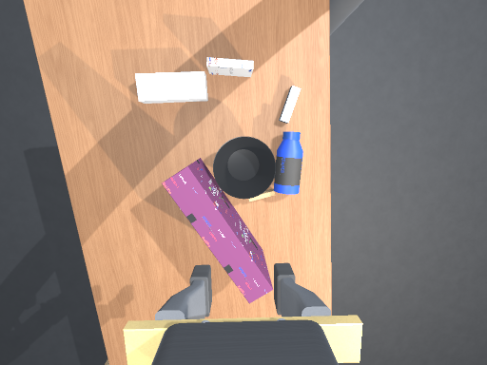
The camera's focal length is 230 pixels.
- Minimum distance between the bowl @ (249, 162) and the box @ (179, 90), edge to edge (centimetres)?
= 8.1
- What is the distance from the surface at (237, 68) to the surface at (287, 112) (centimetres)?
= 11.3
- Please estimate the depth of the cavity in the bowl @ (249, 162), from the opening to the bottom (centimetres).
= 4.6
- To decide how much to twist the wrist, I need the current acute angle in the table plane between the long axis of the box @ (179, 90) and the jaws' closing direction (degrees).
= 2
